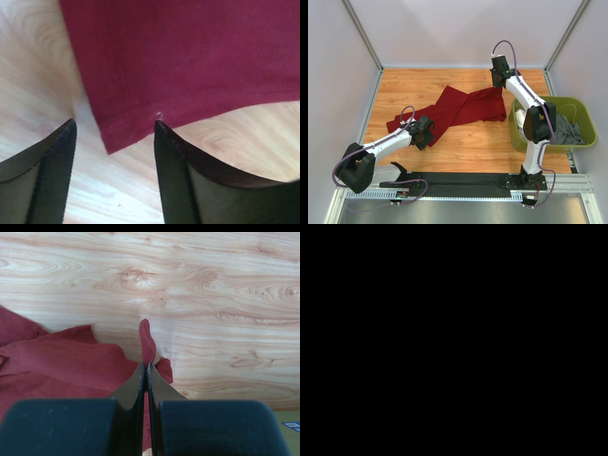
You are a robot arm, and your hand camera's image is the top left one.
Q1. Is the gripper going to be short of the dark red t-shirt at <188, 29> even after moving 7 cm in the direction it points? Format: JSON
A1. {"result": false}

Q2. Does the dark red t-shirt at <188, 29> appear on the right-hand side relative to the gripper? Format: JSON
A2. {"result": true}

